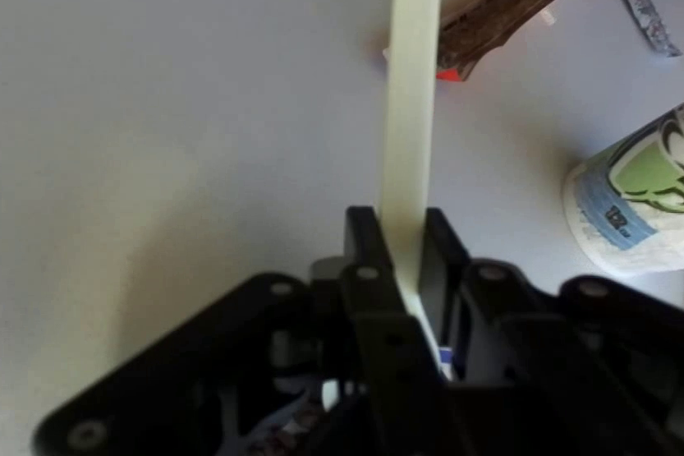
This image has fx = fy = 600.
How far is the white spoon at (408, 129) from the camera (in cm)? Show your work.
Physical size: about 1.3 cm
Opposite edges: (384, 128), (432, 130)
Size in the image = sqrt((432 - 384)^2 + (130 - 128)^2) = 48 px
Depth = focal length * physical size / size in the image = 600 * 1.3 / 48 = 16.2 cm
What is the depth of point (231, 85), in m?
0.22
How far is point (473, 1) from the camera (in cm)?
30.9
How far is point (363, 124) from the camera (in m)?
0.24
